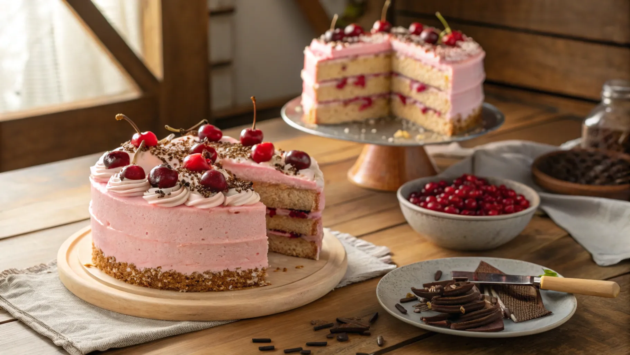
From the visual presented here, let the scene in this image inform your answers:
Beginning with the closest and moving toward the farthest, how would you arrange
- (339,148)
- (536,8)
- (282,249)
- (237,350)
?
(237,350)
(282,249)
(339,148)
(536,8)

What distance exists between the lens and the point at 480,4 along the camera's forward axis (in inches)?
176

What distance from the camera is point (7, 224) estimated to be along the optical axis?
2.36 metres

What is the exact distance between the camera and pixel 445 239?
86.4 inches

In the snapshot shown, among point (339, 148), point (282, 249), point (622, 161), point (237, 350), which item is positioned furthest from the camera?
point (339, 148)

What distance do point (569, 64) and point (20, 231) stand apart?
313 centimetres

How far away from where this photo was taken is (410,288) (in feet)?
6.22

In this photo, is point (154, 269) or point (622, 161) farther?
point (622, 161)

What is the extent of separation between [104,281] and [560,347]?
117 cm

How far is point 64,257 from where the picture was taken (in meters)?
2.00

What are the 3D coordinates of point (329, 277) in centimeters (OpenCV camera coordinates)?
(4, 27, 194)

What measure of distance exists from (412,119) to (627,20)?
1513 millimetres

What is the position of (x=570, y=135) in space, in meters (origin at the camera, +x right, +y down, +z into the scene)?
(1.28, -0.21, 3.54)

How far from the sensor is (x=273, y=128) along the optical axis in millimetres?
3576

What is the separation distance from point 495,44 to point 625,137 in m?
1.68

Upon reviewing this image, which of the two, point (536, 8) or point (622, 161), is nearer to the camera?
point (622, 161)

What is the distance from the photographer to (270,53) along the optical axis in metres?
5.19

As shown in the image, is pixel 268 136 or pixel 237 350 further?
pixel 268 136

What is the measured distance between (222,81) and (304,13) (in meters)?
0.81

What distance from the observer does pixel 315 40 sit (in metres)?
3.06

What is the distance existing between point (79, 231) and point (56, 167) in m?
0.83

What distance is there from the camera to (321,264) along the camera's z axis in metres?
2.03

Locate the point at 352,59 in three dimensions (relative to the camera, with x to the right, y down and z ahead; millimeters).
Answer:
(159, -504, 3037)
